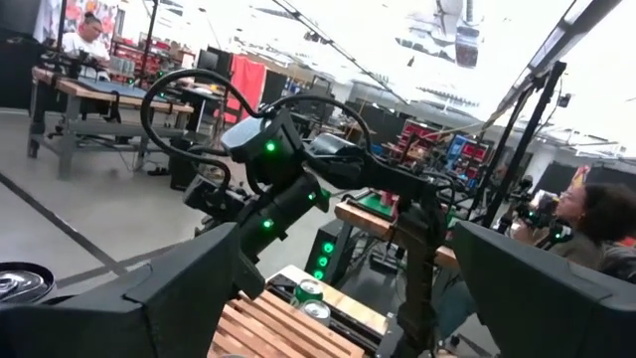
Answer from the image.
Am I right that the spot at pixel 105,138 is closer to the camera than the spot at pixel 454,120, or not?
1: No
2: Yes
2: Yes
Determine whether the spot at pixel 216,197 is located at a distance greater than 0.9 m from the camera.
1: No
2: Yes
1: No
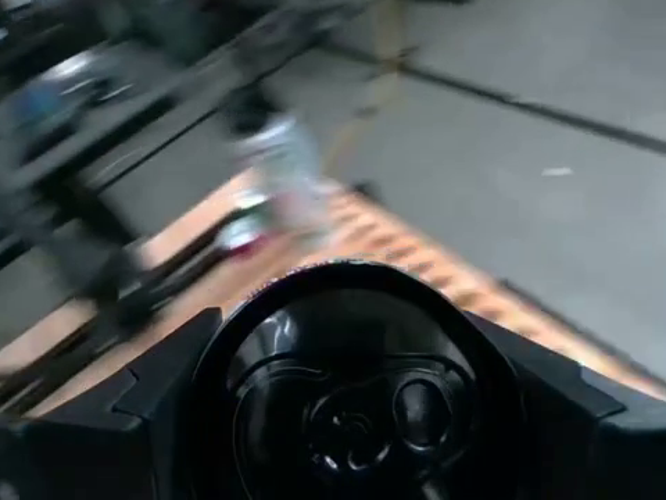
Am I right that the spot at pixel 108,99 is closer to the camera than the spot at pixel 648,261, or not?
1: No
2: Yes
2: Yes
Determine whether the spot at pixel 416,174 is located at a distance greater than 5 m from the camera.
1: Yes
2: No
2: No
